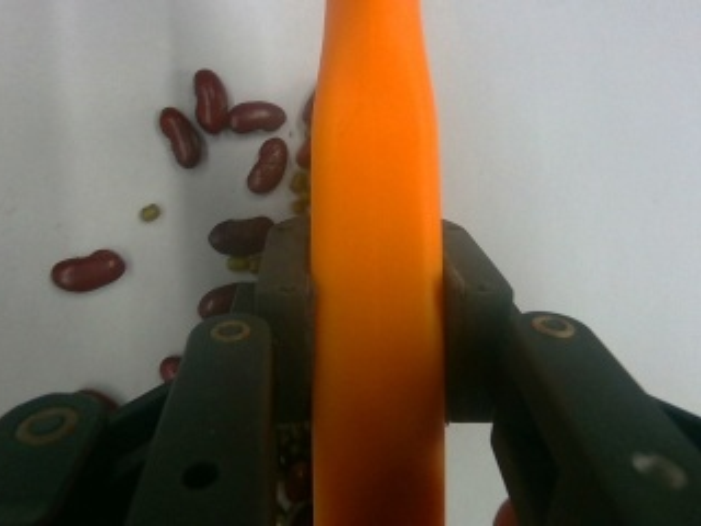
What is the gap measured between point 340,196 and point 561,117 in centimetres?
15.0

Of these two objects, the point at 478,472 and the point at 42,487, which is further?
the point at 478,472

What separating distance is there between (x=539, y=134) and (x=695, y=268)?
0.113 m

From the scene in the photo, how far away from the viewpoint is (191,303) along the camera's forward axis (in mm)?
121

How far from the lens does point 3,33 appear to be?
0.103 metres

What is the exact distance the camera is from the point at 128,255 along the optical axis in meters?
0.114

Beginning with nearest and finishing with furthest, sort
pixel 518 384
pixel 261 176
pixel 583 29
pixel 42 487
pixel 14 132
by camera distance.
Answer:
pixel 42 487
pixel 518 384
pixel 14 132
pixel 261 176
pixel 583 29

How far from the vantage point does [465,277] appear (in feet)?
0.247

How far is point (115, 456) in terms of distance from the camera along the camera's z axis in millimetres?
62

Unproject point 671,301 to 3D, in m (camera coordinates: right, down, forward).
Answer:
(0.143, 0.017, 0.219)

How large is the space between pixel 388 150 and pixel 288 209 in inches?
2.62

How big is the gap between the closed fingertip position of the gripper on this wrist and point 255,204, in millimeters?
41

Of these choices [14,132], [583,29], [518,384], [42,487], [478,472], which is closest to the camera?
[42,487]

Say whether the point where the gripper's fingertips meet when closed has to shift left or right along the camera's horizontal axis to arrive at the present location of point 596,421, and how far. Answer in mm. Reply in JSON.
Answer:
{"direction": "right", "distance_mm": 24}

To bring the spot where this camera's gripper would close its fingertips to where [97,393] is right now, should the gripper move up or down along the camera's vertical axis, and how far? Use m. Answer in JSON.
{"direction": "down", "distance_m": 0.025}

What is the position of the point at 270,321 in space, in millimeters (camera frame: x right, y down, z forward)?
(-12, 9, 71)

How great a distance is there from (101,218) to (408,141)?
0.261 ft

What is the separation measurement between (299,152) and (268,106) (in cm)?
1.5

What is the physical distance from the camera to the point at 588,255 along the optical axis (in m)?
0.193

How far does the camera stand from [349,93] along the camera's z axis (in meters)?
0.071

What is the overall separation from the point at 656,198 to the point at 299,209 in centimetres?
16.9

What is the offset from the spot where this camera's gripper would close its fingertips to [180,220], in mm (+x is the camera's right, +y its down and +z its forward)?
(-47, -17, 8)

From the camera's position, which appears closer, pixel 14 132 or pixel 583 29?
pixel 14 132

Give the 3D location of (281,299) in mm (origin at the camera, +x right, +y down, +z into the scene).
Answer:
(-10, 5, 69)

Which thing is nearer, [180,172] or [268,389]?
[268,389]

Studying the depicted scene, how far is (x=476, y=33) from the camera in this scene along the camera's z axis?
16.7 cm

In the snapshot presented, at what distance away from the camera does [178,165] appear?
120 millimetres
